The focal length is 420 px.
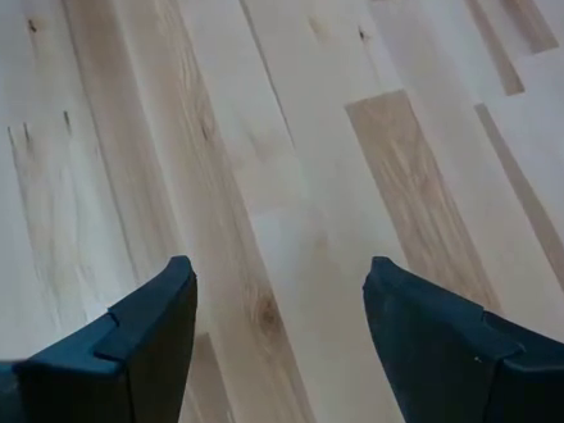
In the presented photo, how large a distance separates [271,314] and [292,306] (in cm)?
1.4

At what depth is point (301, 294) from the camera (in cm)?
25.7

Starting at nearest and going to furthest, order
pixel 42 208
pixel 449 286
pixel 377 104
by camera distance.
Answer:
1. pixel 42 208
2. pixel 449 286
3. pixel 377 104

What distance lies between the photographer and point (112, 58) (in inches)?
10.84

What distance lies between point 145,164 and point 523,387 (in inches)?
9.53

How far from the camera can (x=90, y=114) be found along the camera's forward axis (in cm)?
26.3

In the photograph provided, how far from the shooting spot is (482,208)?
0.290m

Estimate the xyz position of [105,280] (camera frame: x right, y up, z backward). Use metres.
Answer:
(-0.106, -0.041, -0.239)

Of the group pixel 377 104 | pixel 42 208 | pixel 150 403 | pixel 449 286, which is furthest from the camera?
pixel 377 104

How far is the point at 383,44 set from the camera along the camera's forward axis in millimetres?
312

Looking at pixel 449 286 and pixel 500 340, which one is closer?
pixel 500 340

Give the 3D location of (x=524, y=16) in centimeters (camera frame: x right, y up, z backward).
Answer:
(18.7, 15.2, -33.8)

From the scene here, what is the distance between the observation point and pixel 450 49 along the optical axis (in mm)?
319

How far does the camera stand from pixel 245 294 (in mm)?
251

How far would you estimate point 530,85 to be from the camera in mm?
322

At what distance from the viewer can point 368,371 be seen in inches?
9.90

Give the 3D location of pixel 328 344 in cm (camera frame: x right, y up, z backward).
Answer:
(2.7, -7.9, -25.2)

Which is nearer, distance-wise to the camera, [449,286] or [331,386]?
[331,386]

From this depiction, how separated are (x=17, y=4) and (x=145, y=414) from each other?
0.322m

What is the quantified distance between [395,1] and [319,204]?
17.4 cm

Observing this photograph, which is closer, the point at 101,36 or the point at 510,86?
the point at 101,36

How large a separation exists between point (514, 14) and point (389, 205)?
193 mm

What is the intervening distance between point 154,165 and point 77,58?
9.6 centimetres
